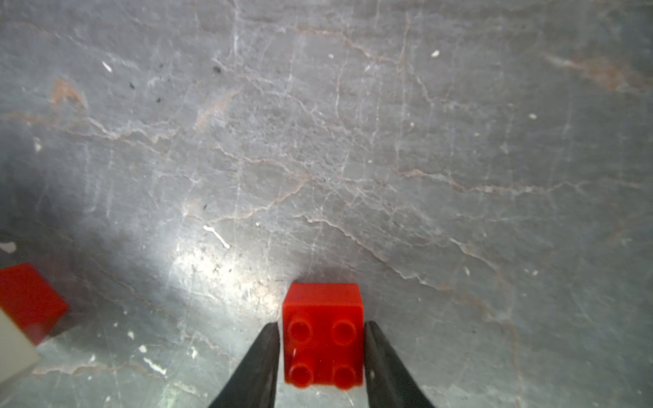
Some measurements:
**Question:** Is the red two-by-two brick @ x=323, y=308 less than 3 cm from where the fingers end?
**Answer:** Yes.

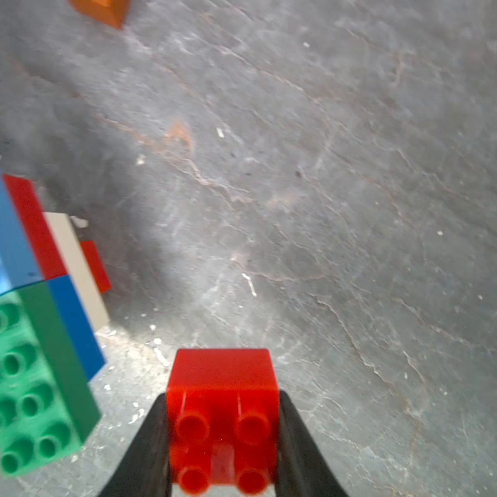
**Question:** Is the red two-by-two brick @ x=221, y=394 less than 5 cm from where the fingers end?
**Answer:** Yes.

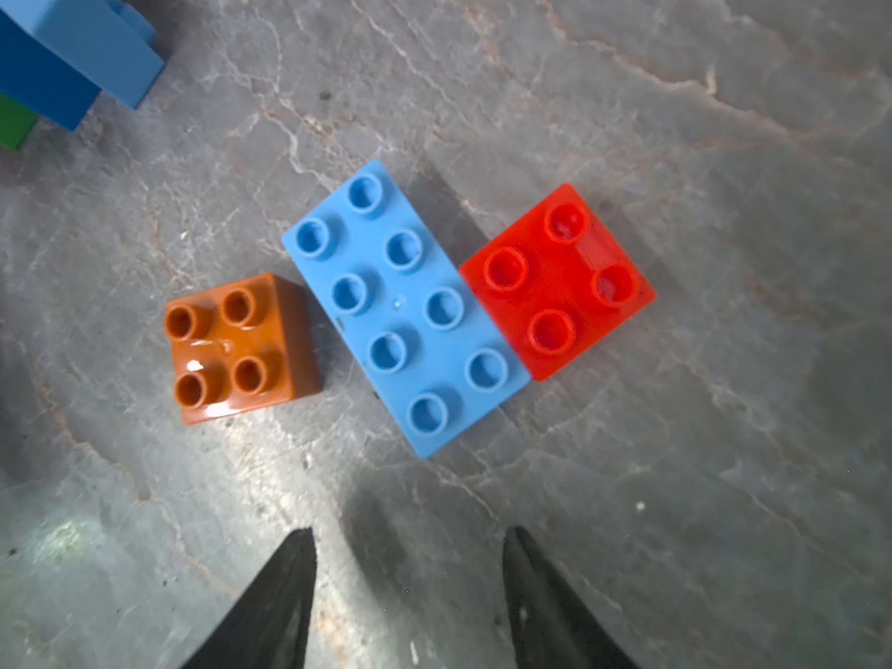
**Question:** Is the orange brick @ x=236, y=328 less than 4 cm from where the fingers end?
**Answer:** No.

